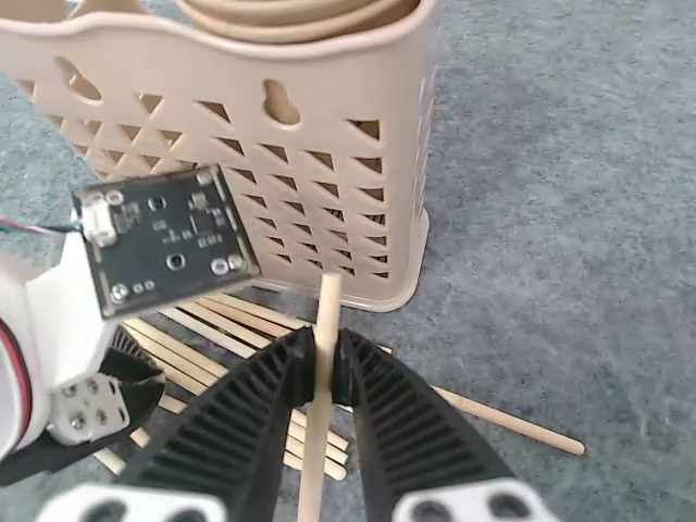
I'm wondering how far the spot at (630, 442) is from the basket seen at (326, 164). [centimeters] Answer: 17.2
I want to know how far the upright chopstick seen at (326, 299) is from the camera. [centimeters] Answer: 13.8
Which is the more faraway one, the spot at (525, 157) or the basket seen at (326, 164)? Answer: spot at (525, 157)
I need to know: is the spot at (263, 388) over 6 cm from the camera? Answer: Yes.
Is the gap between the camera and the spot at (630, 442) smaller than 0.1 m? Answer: No.
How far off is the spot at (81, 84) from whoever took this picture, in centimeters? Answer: 15.6
